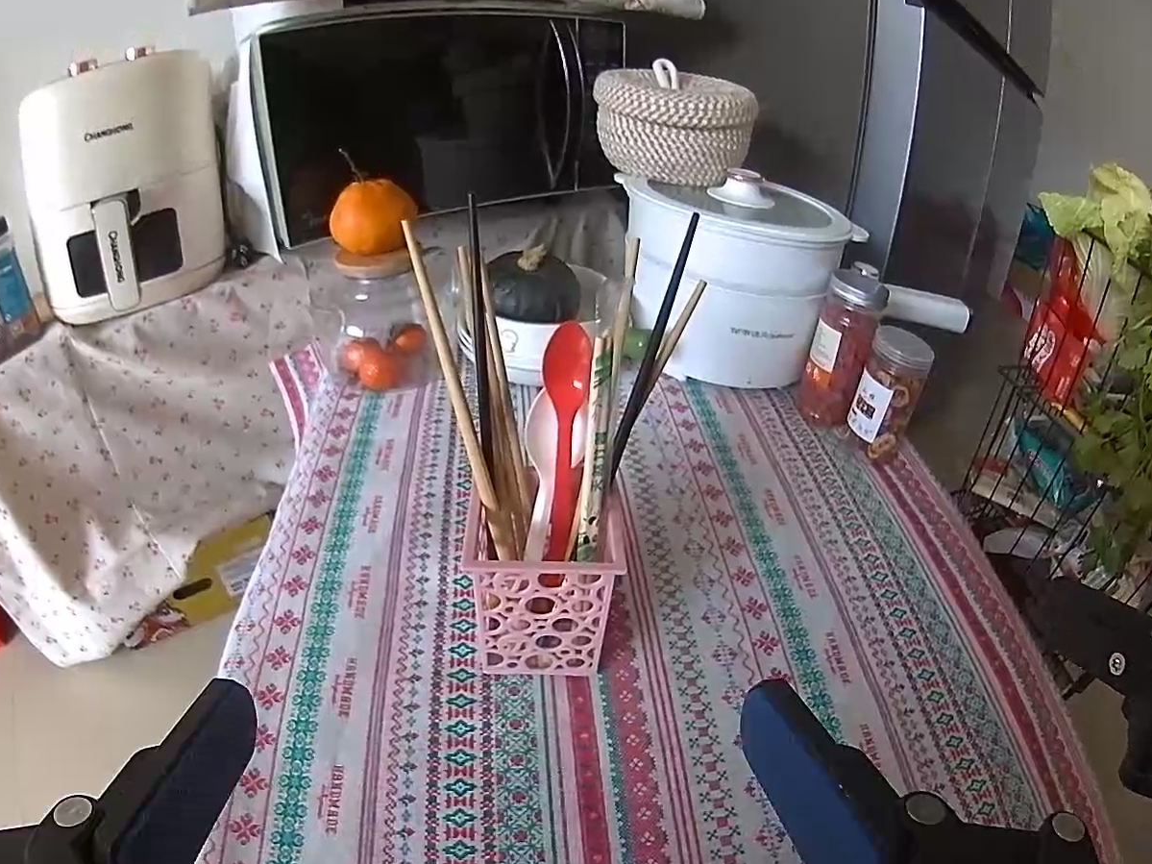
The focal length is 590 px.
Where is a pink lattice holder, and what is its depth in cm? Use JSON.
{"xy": [544, 615], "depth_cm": 30.5}
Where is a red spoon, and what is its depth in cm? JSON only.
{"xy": [570, 351], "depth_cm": 29.2}
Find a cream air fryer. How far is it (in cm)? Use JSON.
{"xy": [122, 177], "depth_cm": 44.0}
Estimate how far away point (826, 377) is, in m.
0.486
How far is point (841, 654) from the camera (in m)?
0.339
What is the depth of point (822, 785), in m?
0.074
